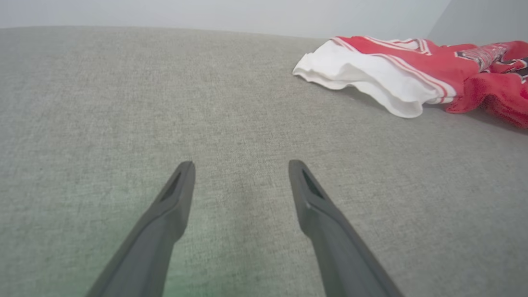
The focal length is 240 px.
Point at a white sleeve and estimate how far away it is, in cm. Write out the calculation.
Position in the image: (334, 67)
Opposite edges: (306, 54), (426, 100)
Size in pixels = √((426 − 306)² + (100 − 54)²) = 129 px
Actual size ≈ 12.3 cm
Distance = focal length × actual size / size in pixels = 240 × 12.3 / 129 = 22.9 cm
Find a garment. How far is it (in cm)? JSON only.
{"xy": [409, 71], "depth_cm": 24.0}
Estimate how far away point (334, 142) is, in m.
0.18
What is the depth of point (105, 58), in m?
0.23
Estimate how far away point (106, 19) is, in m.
0.43
